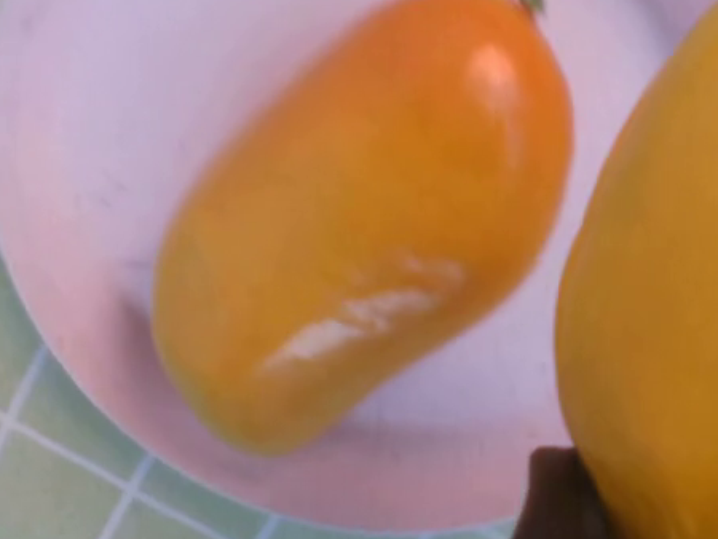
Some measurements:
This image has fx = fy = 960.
Question: Actual length of the mango seen at (383, 206), please.
A) 5.6 centimeters B) 10.9 centimeters
Answer: B

Question: Which of the two, the mango seen at (383, 206) or the pink plate seen at (141, 40), is further from the camera?
A) the mango B) the pink plate
Answer: B

